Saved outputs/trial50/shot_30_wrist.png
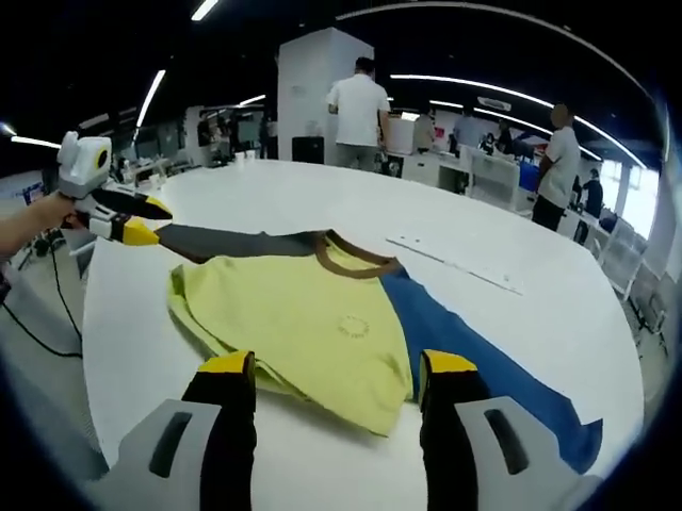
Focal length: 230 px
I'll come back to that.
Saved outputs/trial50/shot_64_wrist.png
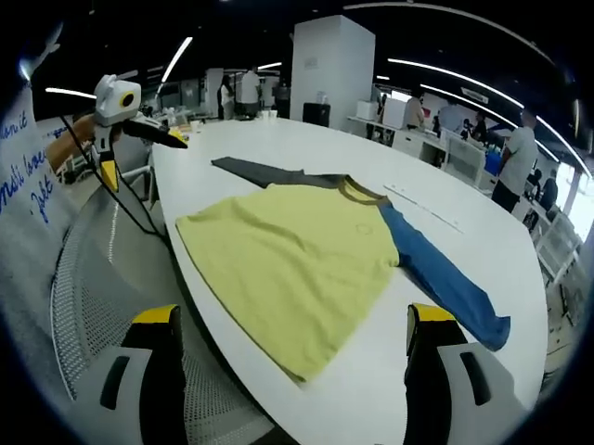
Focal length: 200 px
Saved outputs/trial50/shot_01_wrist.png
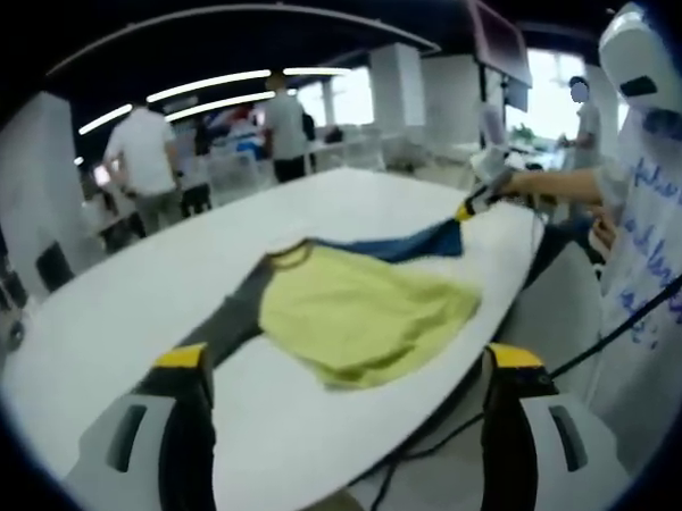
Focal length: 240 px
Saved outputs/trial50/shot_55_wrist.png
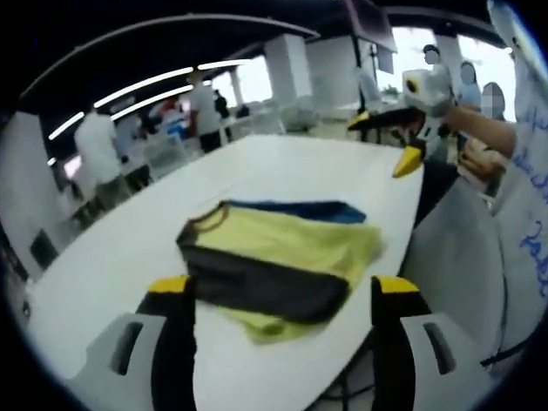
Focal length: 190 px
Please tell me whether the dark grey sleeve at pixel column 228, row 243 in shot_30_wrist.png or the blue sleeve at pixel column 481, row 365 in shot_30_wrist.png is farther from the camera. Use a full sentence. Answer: Between the blue sleeve at pixel column 481, row 365 in shot_30_wrist.png and the dark grey sleeve at pixel column 228, row 243 in shot_30_wrist.png, the one that lies farther from the camera is the dark grey sleeve.
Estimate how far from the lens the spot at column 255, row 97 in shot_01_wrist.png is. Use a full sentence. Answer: The distance between the lens and the spot at column 255, row 97 in shot_01_wrist.png is 473.8cm.
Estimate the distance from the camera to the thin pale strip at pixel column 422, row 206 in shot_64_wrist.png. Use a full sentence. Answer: The thin pale strip at pixel column 422, row 206 in shot_64_wrist.png appears at a camera distance of 47.9cm.
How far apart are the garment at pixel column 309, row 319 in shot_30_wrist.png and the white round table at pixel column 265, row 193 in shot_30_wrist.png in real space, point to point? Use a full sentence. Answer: The 3D distance between the garment at pixel column 309, row 319 in shot_30_wrist.png and the white round table at pixel column 265, row 193 in shot_30_wrist.png comes to 56.9cm.
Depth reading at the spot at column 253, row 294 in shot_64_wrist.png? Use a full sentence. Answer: The scene depth at the spot at column 253, row 294 in shot_64_wrist.png is 25.2cm.
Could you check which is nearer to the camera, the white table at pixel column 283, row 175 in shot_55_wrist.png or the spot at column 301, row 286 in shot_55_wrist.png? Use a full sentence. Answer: Comparing how far the white table at pixel column 283, row 175 in shot_55_wrist.png and the spot at column 301, row 286 in shot_55_wrist.png are from the camera, the nearer is the spot at column 301, row 286 in shot_55_wrist.png.
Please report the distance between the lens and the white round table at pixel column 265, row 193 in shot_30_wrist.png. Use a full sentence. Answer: The white round table at pixel column 265, row 193 in shot_30_wrist.png lies at roughly 70.1cm from the camera.
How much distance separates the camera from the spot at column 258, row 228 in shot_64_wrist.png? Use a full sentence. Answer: The depth of the spot at column 258, row 228 in shot_64_wrist.png is 36.4cm.
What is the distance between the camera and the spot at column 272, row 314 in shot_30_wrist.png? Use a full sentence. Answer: The spot at column 272, row 314 in shot_30_wrist.png lies at roughly 25.1cm from the camera.
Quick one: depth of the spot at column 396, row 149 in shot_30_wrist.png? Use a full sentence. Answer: The scene depth at the spot at column 396, row 149 in shot_30_wrist.png is 217.9cm.
